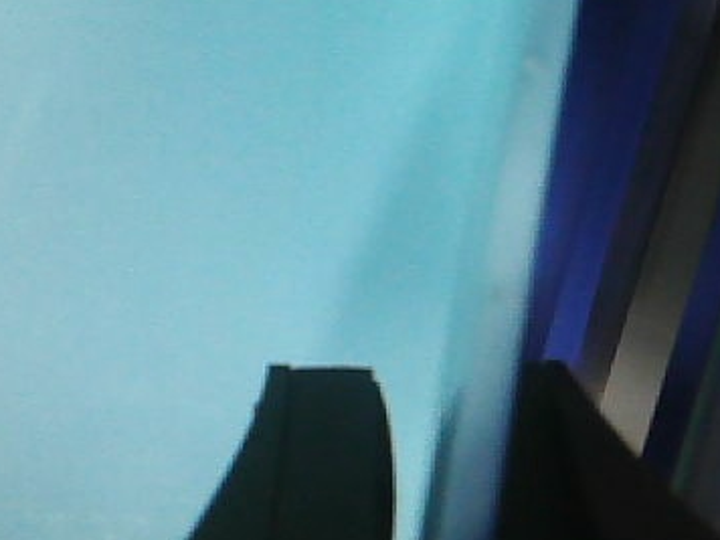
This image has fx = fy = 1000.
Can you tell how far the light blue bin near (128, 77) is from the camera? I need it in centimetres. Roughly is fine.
About 20 centimetres.
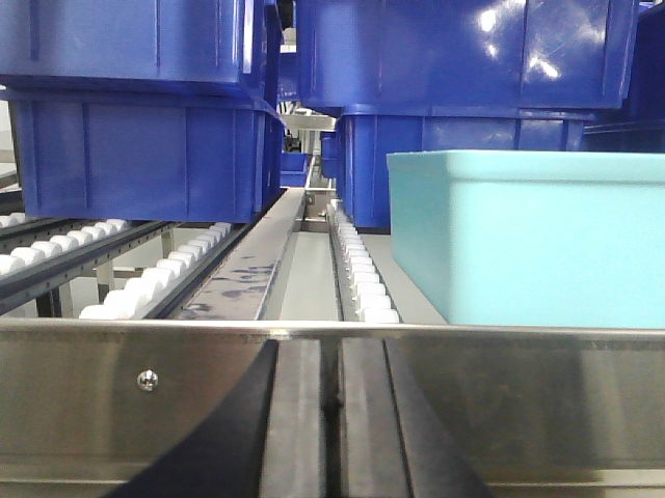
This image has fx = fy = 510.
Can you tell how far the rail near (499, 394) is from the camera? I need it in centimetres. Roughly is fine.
About 24 centimetres.
